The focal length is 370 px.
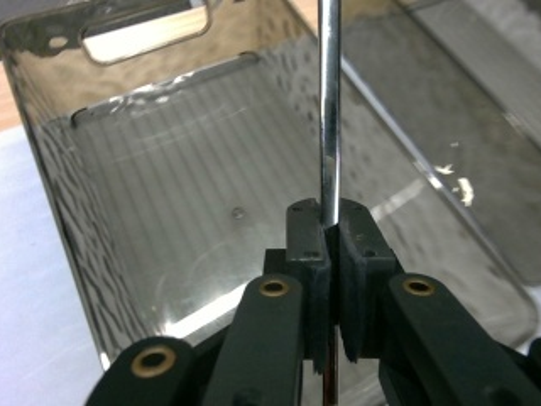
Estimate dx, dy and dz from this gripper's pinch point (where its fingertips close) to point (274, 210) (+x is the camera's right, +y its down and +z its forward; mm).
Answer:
(-14, -3, 125)

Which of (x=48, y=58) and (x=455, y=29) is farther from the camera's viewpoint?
(x=455, y=29)

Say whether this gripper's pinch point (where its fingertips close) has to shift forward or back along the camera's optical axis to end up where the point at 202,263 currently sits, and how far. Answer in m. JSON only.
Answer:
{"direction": "forward", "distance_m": 0.110}

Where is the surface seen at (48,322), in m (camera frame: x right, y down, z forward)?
(-0.122, 0.066, 0.210)

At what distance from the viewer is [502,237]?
0.709 ft

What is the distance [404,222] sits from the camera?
237 millimetres

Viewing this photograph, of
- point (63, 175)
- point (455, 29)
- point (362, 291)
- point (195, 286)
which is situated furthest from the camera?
point (455, 29)

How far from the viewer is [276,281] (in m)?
0.073

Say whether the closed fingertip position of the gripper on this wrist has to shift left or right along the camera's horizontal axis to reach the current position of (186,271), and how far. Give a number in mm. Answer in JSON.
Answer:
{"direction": "left", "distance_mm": 66}

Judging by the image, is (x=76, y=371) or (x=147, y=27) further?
(x=147, y=27)

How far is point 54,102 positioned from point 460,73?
0.839ft

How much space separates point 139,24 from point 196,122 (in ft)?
0.233

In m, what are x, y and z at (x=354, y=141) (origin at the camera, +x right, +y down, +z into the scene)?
(0.058, -0.043, 0.250)

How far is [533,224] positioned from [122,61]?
27.9 cm

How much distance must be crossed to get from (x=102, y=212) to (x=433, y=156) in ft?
0.726

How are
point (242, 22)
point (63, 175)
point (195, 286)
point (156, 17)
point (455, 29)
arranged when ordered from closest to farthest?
point (63, 175)
point (195, 286)
point (156, 17)
point (242, 22)
point (455, 29)

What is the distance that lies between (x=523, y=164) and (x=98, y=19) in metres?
0.257

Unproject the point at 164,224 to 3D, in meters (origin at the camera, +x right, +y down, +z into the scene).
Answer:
(-0.066, 0.013, 0.234)

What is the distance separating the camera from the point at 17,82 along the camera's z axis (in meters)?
0.201

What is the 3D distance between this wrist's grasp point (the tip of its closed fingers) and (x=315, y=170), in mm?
143

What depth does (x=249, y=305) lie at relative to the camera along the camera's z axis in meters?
0.066

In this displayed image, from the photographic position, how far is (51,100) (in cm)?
24.9

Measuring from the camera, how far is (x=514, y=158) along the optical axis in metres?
0.186

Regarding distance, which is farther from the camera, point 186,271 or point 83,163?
point 83,163

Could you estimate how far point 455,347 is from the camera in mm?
53

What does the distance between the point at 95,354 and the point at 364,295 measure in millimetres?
180

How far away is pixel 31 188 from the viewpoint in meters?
0.247
